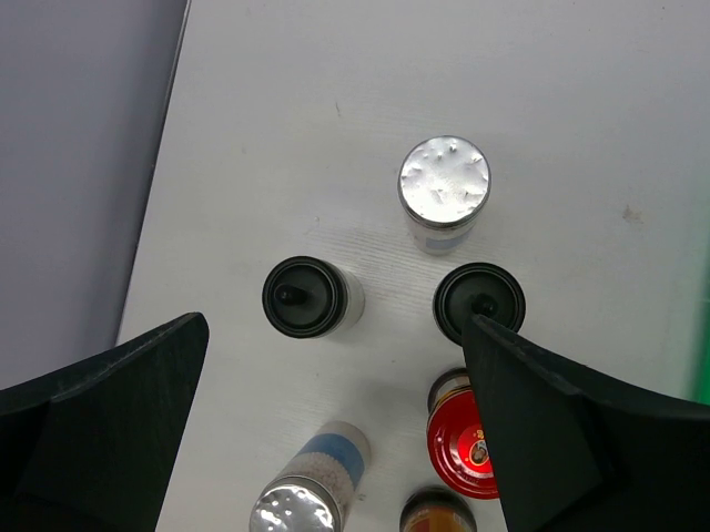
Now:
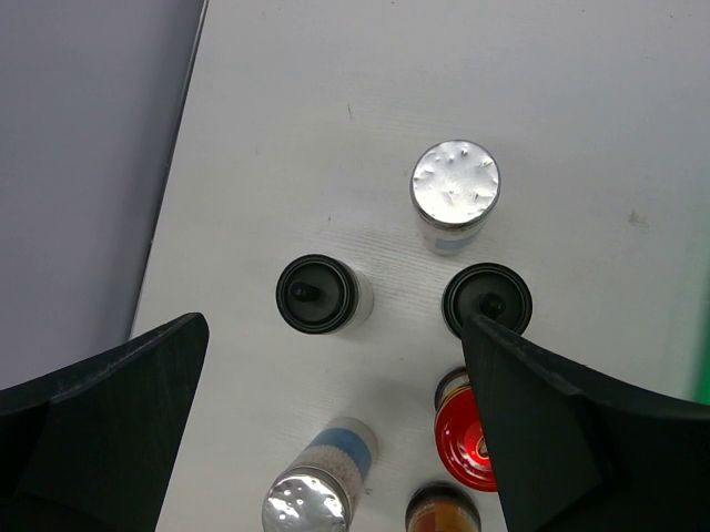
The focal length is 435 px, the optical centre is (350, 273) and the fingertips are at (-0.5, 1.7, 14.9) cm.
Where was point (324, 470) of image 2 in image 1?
[313, 479]
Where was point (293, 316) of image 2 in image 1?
[280, 320]
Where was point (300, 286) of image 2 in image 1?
[285, 289]
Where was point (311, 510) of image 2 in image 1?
[300, 521]
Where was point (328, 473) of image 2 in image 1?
[318, 483]
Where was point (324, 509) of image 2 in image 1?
[314, 519]
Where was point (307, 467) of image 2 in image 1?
[296, 476]
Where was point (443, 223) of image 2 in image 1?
[433, 222]
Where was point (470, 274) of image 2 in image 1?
[462, 274]
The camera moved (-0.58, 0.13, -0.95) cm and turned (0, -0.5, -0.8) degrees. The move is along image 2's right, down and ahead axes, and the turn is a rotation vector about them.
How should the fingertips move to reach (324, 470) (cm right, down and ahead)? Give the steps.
Same point in image 1: (313, 479)
Lens distortion: small
Corrected for the turn = (313, 479) rotated by (0, 0.5, 0.8) degrees = (314, 478)
Shift in x = 314 - 324 = -10 px
Pixels from centre = 314 - 350 = -36 px
Depth = (focal length * move right - pixels from centre * move ahead) / shift = (435 * (-0.58) - (-36) * (-0.95)) / (-10) = (-252.3 - 34.2) / (-10) = -286.5 / (-10) = 28.6 cm
Right of the camera = (x - centre x) * depth / focal length = (324 - 350) * 28.6 / 435 = -1.7 cm
Down from the camera = (y - centre y) * depth / focal length = (470 - 273) * 28.6 / 435 = 13.0 cm
From the fingertips = (right, down, depth) - fingertips = (-1.7, 13.0, 28.6) - (-0.5, 1.7, 14.9) = (-1.2, 11.3, 13.7) cm
Would the fingertips close on that exact spot? no
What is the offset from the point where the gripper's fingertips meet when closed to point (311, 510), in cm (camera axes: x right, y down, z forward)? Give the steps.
Same point in image 1: (300, 521)
Lens distortion: small, but the shift is too small to rely on once the turn is undone
Depth ≈ 27.5 cm
Right of the camera ≈ -2.5 cm
Down from the camera ≈ 15.2 cm
From the fingertips = (right, down, depth) - fingertips = (-2.5, 15.2, 27.5) - (-0.5, 1.7, 14.9) = (-2.0, 13.5, 12.6) cm
Would the fingertips close on that exact spot? no
